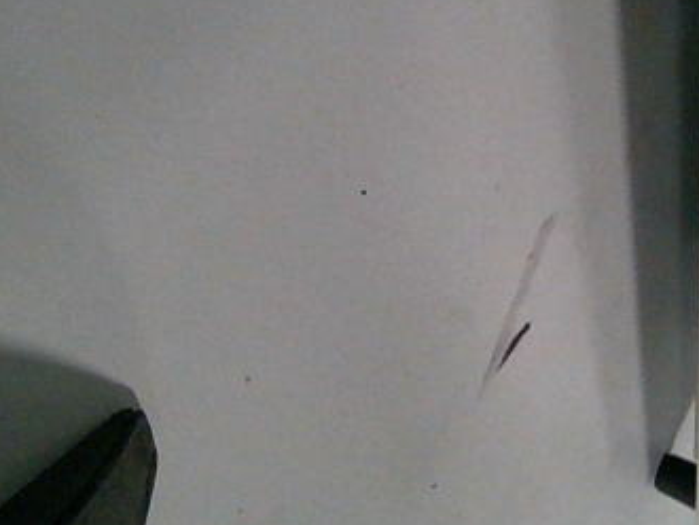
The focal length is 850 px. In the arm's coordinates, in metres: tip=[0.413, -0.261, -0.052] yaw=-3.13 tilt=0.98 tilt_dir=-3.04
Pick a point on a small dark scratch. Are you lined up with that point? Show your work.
Small dark scratch: at (515, 344)
Going straight down, the gripper lands at: (282, 339)
Error right in the picture ≈ 0.072 m
Error up in the picture ≈ -0.037 m
Picture right, in the arm's axes = (cos(yaw), sin(yaw)) = (cos(-3.13), sin(-3.13)) = (-1.000, -0.012)
Picture up, in the arm's axes = (-sin(yaw), cos(yaw)) = (0.012, -1.000)
Move = error right × picture right + error up × picture up = 0.072 × (-1.000, -0.012) + (-0.037) × (0.012, -1.000) = (-0.072, 0.036) m
New position = tip + move = (0.413, -0.261) + (-0.072, 0.036) = (0.341, -0.225) m
Length of the move = √((-0.072)² + 0.036²) = 0.080 m
Lined up (within 0.02 m)? 0.080 ≥ 0.02, so no
